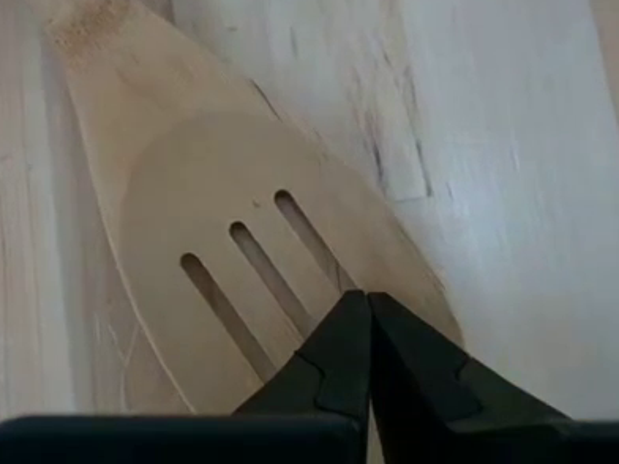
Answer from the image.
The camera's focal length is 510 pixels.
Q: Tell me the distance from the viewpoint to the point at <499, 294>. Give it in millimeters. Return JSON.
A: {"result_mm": 112}
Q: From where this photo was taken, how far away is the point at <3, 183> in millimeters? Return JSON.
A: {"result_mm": 123}
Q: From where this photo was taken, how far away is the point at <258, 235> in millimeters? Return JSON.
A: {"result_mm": 107}
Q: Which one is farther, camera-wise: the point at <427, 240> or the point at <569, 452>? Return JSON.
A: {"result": "point at <427, 240>"}
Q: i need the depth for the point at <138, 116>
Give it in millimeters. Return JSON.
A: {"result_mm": 108}
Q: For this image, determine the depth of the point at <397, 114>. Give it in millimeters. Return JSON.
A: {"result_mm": 117}
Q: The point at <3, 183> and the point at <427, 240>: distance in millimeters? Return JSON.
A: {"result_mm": 100}
